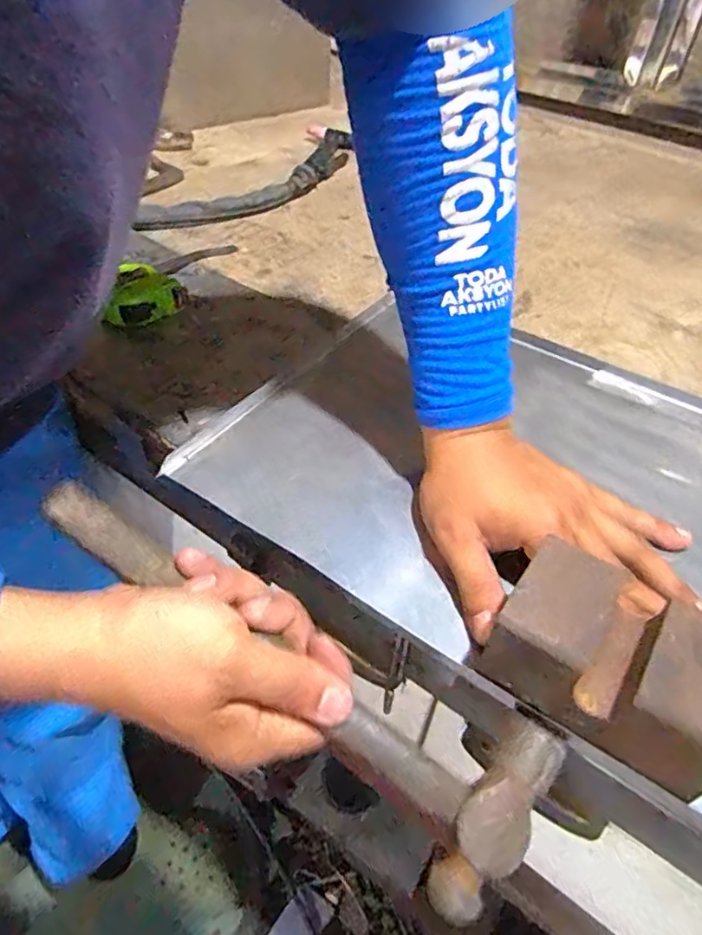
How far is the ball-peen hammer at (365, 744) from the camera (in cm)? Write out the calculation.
Edge pixels: (64, 483), (483, 911)
Physical span parallel to the image plane ≈ 29.4 cm
Apparent span = √((483 - 64)² + (911 - 483)²) = 599 px
Focal length ≈ 600 px
Distance from the camera = focal length × physical span / apparent span = 600 × 29.4 / 599 = 29.4 cm
